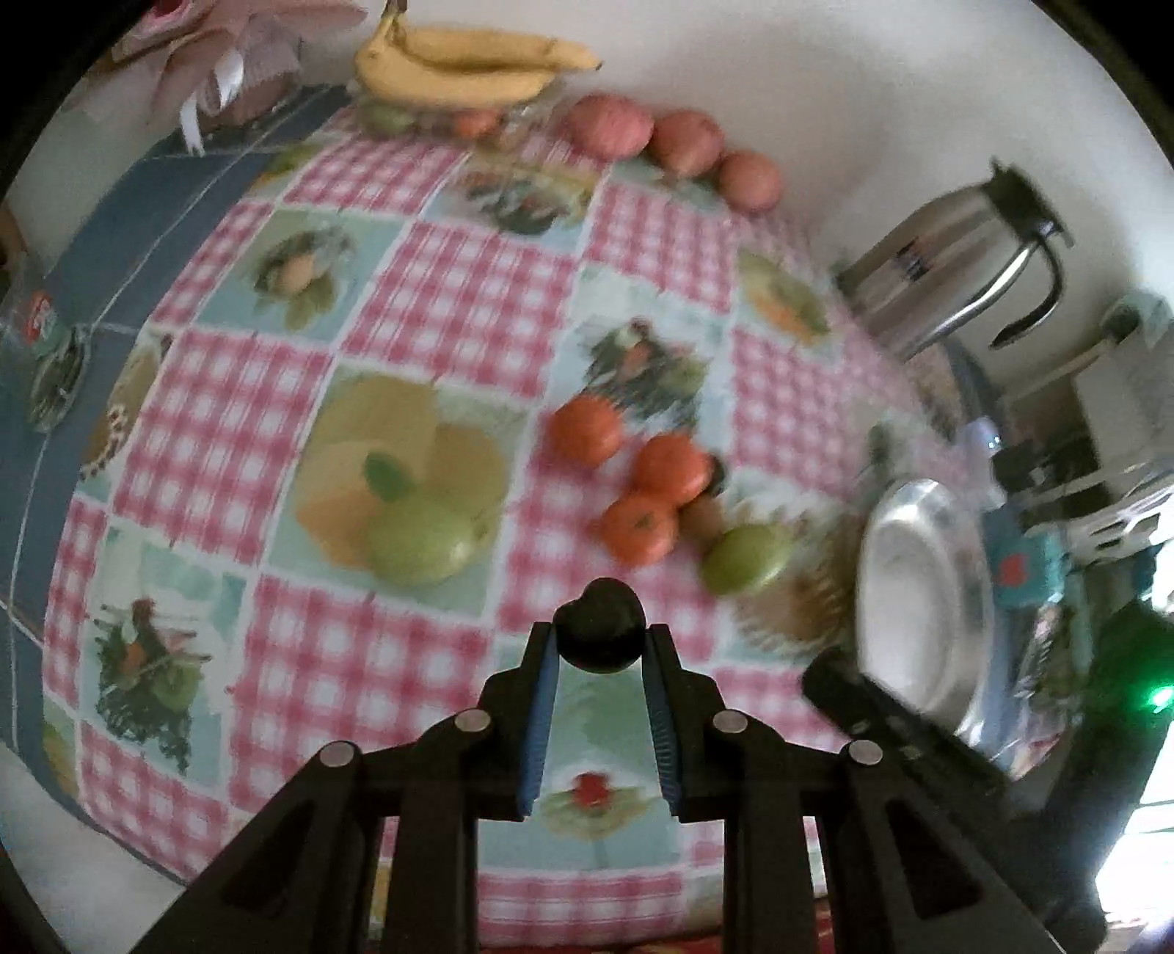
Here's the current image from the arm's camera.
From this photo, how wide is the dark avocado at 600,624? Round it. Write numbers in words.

one inch

